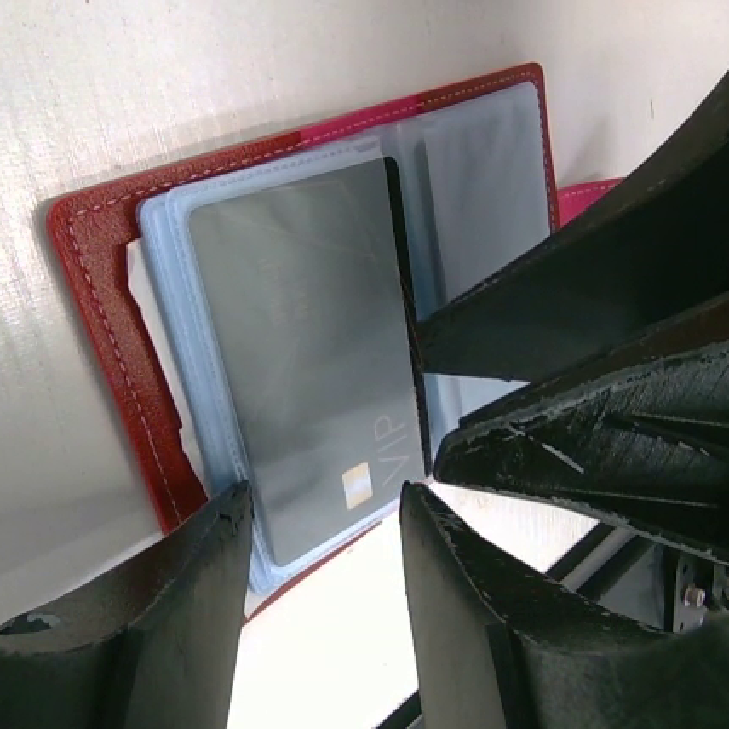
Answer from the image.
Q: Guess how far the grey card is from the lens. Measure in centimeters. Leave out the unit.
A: 14.5
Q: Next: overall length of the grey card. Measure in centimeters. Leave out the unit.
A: 8.5
